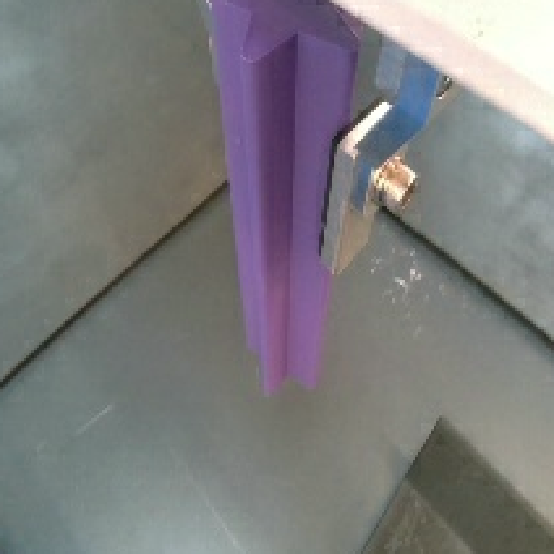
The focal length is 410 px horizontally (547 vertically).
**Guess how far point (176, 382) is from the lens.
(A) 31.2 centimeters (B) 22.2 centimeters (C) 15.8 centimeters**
A

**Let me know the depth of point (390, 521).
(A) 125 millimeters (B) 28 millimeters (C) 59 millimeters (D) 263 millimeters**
D

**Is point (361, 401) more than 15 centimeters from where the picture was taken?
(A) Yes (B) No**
A

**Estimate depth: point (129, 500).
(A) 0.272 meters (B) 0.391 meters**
A

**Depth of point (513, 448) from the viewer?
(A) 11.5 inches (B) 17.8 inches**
A

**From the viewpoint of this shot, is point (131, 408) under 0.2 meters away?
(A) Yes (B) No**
B

